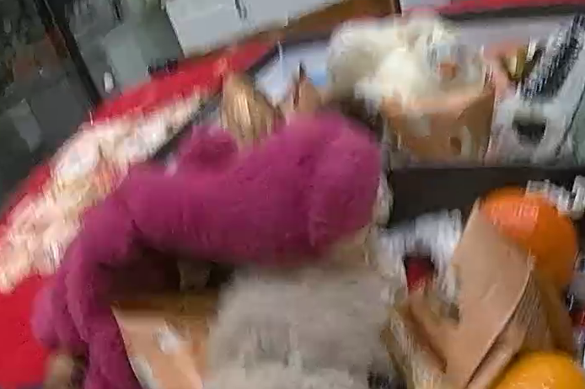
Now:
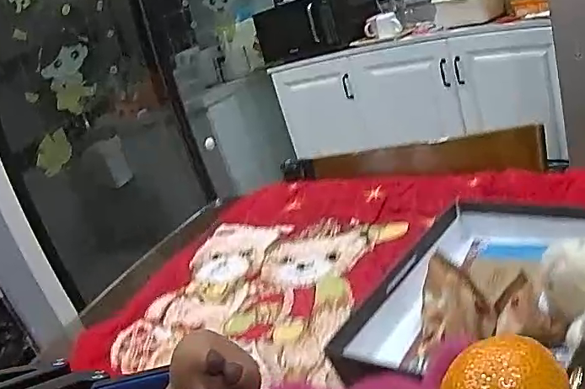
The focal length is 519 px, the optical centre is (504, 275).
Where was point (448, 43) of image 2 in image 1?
out of view
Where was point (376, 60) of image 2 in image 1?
out of view
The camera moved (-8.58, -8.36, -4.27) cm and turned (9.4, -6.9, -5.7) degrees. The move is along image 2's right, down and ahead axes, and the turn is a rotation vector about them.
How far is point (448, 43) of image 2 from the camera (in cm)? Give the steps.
Same point in image 1: out of view, so can't triangulate
Estimated depth ~ 171.3 cm
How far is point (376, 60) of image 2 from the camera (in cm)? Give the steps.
Same point in image 1: out of view, so can't triangulate
Estimated depth ~ 182.5 cm
